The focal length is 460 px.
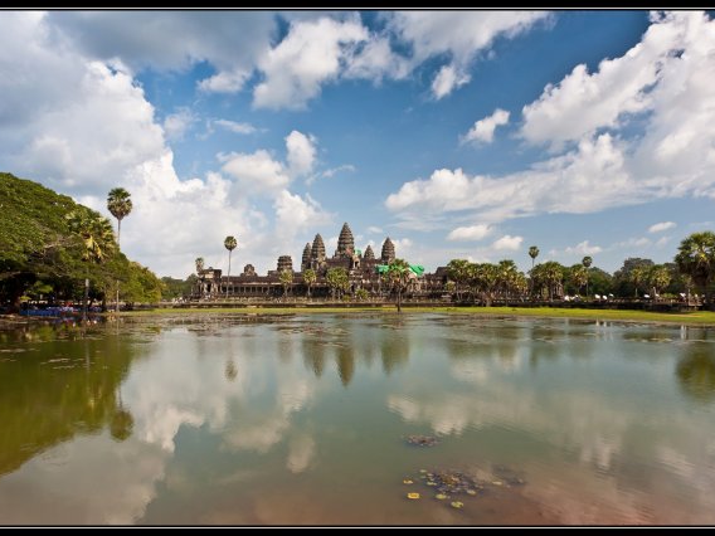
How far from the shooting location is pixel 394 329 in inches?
1552

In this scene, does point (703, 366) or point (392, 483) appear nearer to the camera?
point (392, 483)

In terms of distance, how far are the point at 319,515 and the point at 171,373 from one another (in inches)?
498

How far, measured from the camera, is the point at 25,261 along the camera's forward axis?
35719 mm

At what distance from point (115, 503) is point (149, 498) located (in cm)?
50

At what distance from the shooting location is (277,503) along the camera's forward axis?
715 centimetres

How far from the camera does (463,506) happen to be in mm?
6991

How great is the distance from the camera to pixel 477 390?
49.2 ft

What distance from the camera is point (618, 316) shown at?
53103 millimetres

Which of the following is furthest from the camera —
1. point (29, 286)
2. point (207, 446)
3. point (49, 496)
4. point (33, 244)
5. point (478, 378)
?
point (29, 286)

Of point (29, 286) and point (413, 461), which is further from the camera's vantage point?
point (29, 286)

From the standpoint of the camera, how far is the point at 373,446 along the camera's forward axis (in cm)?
977

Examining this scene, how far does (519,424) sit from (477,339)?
19.7m

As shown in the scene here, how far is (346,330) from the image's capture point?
124 feet

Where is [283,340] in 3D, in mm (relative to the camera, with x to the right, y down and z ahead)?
(-4711, 4652, 29284)

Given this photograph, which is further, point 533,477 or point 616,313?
point 616,313

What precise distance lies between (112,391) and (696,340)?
32134mm

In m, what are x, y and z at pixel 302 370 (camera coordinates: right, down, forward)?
(-2.20, 4.15, 18.45)

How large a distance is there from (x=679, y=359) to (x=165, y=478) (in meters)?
22.5

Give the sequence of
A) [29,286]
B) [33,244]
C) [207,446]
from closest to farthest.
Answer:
[207,446]
[33,244]
[29,286]

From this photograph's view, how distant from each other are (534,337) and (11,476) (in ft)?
96.2

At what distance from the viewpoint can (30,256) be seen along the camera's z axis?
37.4 m

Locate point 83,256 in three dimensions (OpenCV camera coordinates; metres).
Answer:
(-25.88, -1.11, 43.16)
